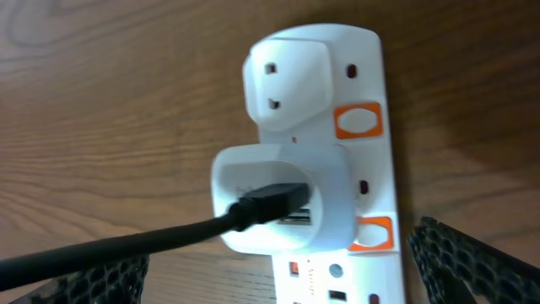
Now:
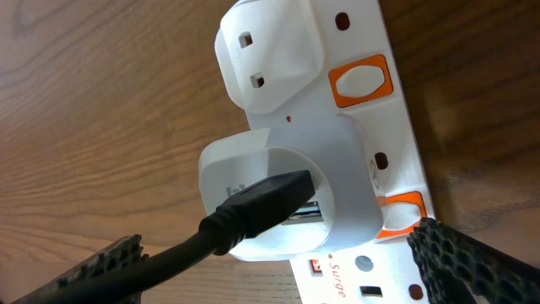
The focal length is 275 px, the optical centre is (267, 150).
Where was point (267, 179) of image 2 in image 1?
[274, 185]
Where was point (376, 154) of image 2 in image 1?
[360, 181]
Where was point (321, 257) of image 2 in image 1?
[300, 260]
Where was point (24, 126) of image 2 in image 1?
[38, 98]
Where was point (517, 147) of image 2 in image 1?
[471, 195]
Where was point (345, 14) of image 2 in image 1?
[354, 66]
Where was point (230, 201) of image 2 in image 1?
[249, 195]
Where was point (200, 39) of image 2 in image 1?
[227, 56]
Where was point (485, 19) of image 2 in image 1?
[460, 91]
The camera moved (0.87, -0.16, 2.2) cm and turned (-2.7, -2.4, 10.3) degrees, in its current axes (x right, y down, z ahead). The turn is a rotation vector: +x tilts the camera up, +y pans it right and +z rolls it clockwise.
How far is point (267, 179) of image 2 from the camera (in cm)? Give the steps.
Same point in image 1: (274, 185)
Lens distortion: small
Without the rotation = (274, 185) rotated by (2.7, 2.4, -10.3) degrees = (290, 169)
Shift in x = 290 − 267 = 23 px
Pixels from centre = 290 − 267 = 23 px
Depth = (focal length × move right − pixels from centre × move ahead) ÷ shift = (275 × 0.87 − 23 × 2.2) ÷ 23 = (239.25 − 50.6) ÷ 23 = 188.65 ÷ 23 = 8.2 cm
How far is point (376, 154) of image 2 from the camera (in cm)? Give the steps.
Same point in image 1: (360, 181)
Lens distortion: small
Without the rotation = (360, 181) rotated by (2.7, 2.4, -10.3) degrees = (376, 150)
Shift in y = 150 − 154 = -4 px, too small to triangulate
Depth by eye ≈ 10.4 cm
